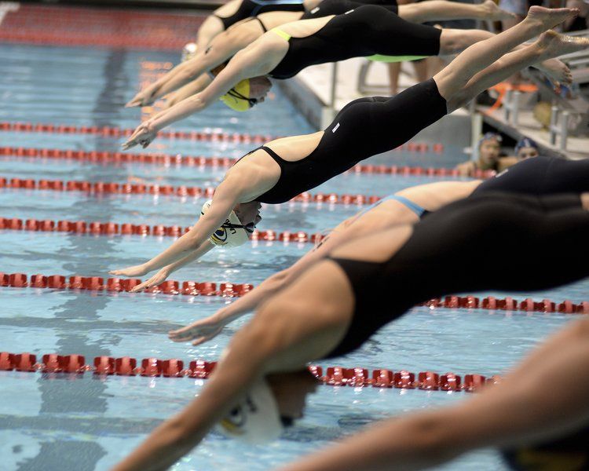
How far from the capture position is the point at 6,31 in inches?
1224

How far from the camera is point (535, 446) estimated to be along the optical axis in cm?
352

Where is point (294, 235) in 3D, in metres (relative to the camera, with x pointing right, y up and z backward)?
(0.00, 0.00, -12.64)

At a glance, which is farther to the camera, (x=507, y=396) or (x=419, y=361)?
(x=419, y=361)

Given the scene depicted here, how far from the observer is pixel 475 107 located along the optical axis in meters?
19.2

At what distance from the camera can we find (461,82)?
8.26 meters

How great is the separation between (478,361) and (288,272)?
2385 millimetres

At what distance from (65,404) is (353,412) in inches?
42.6

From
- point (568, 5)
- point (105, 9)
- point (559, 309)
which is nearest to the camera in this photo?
point (559, 309)

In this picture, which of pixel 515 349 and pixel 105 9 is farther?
pixel 105 9

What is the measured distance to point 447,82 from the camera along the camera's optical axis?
8.29 m

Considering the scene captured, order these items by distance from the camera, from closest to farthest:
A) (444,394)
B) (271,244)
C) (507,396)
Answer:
1. (507,396)
2. (444,394)
3. (271,244)

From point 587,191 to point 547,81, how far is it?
10.7 metres

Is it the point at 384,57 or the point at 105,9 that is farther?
the point at 105,9

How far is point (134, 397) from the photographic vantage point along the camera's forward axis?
756 cm

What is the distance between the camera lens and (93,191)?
1466cm

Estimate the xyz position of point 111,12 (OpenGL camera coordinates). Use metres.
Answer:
(-3.50, 4.29, -37.69)

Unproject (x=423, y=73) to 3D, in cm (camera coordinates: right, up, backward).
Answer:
(126, 158, -1919)

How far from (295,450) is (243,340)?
3.09 metres

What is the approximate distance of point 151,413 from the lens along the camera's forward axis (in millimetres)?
7250

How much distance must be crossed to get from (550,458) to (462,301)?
6.75 metres

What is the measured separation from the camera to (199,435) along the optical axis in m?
3.84

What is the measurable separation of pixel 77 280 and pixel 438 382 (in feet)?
9.75
